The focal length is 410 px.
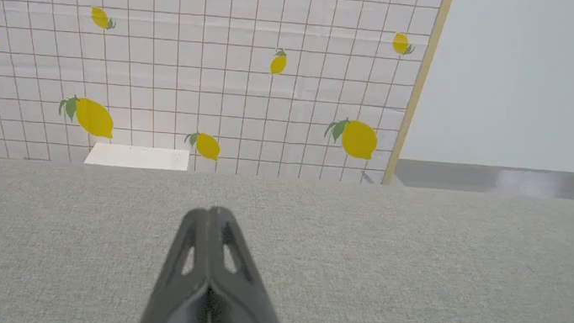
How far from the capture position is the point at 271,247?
318mm

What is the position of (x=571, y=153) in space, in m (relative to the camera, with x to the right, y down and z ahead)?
(0.766, -0.018, 1.312)

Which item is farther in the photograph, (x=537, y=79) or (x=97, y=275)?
(x=537, y=79)

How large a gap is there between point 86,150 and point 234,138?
34.6 centimetres

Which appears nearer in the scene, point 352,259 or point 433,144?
point 352,259

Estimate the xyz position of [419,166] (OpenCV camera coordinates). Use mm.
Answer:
(358, 15, 1258)

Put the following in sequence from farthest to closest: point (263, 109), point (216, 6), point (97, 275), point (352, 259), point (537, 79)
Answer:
point (537, 79) > point (263, 109) > point (216, 6) > point (352, 259) > point (97, 275)

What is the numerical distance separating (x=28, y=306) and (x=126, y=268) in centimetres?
6.8

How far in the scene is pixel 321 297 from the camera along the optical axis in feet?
0.919

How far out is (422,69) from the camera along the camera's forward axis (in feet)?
3.057

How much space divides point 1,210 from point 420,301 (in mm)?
330

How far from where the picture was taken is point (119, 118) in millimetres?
875

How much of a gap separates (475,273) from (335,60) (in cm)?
62.8

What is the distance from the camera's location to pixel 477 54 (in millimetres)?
1130

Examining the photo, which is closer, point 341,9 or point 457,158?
point 341,9

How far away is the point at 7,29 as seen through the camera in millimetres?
750

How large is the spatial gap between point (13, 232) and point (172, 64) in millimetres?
618

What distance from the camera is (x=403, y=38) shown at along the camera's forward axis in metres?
0.897

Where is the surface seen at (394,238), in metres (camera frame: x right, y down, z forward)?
(0.086, 0.063, 0.363)

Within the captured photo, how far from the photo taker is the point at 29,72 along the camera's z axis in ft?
2.612

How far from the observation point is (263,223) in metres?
0.349

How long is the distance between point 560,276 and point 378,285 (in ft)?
0.503

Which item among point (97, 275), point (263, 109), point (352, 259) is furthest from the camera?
point (263, 109)
